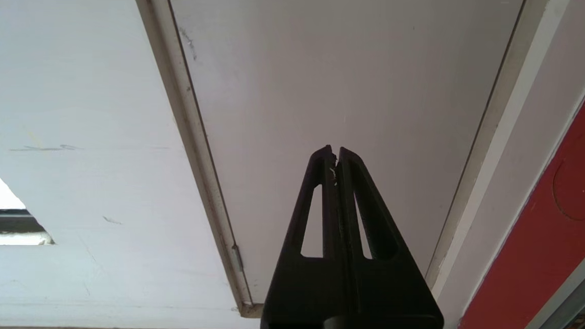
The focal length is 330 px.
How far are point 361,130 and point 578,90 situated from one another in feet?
1.07

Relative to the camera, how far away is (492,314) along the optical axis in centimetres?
73.1

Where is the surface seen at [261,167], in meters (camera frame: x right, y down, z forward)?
(-0.060, 0.007, 0.653)

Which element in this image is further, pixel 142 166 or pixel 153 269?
pixel 153 269

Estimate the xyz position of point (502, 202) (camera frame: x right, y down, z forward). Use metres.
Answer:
(0.405, 0.073, 0.621)

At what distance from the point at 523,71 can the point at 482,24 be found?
0.343ft

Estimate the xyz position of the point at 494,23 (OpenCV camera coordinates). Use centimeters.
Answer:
(28.8, -20.0, 46.3)

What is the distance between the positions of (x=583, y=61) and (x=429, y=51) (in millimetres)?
209

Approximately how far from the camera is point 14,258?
33.72 inches

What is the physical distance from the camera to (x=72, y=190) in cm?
68.3

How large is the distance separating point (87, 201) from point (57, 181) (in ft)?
0.22

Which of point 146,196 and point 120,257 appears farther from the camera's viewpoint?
point 120,257

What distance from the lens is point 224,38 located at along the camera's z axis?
0.50m

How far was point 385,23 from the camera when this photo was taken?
47.3cm

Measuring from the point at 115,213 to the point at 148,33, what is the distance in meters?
0.41

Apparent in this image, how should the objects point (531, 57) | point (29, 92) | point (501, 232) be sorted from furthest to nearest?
point (501, 232), point (29, 92), point (531, 57)

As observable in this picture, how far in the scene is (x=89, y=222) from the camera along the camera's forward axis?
0.74m

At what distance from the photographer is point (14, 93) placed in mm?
552

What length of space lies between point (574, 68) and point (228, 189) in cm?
61.2

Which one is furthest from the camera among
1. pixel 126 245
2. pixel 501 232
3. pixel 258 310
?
pixel 258 310

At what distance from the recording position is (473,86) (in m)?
0.52

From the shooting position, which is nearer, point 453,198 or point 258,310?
point 453,198

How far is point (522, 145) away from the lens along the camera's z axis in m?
0.54
